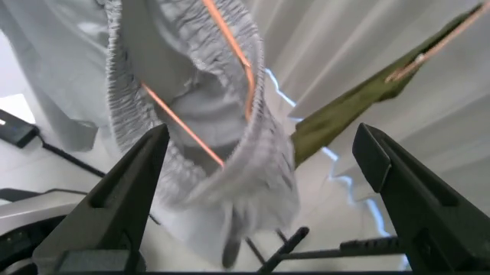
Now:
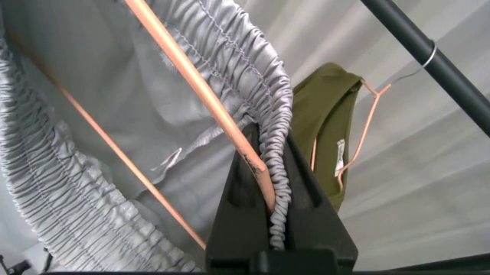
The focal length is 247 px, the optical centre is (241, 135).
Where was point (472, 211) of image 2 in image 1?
out of view
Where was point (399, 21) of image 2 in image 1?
out of view
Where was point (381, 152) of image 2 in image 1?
[478, 101]
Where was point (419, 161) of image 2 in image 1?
out of view
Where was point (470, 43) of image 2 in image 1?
out of view
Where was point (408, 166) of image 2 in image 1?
out of view
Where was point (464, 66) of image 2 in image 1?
out of view
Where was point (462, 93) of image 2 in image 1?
out of view
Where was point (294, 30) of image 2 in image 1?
out of view
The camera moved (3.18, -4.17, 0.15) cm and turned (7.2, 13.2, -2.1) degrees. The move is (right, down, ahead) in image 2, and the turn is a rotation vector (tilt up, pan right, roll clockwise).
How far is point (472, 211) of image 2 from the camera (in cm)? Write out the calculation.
In image 1: out of view, so can't triangulate
Estimated depth ≈ 82.9 cm
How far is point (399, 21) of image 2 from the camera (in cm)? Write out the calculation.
In image 1: out of view, so can't triangulate
Estimated depth ≈ 38.6 cm
